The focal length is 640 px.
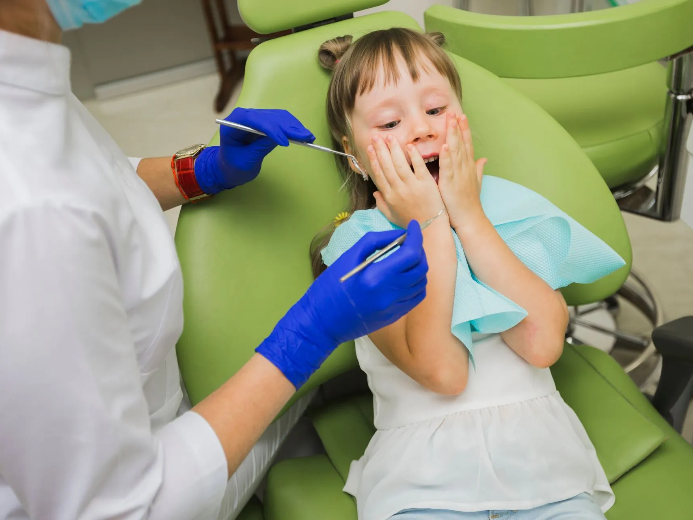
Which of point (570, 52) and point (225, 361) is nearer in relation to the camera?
point (225, 361)

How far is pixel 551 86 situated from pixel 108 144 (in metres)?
1.26

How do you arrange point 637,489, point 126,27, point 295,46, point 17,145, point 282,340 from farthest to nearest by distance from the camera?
point 126,27 → point 295,46 → point 637,489 → point 282,340 → point 17,145

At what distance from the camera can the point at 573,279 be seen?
1057 millimetres

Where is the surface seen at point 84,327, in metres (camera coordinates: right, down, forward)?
(-0.25, 0.06, 0.61)

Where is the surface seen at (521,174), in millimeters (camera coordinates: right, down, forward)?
(318, -156, 1176)

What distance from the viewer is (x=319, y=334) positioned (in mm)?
818

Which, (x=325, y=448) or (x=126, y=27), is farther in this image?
(x=126, y=27)

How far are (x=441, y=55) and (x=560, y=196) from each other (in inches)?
12.9

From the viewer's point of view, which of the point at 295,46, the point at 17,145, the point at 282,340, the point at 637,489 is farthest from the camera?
the point at 295,46

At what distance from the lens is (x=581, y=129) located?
160 centimetres

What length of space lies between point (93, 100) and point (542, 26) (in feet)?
10.2

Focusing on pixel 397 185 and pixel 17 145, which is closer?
pixel 17 145

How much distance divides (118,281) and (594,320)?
1.62m

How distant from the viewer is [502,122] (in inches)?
47.1

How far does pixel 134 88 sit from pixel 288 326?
3340mm

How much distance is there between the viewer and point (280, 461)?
1.12 m

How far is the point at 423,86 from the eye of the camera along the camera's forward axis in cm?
105

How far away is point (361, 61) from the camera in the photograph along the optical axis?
3.55ft

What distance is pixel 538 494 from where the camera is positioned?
90 cm

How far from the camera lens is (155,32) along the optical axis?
3.67 m

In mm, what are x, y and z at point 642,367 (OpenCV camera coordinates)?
(834, 303, 1819)

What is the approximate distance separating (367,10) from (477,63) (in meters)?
0.87
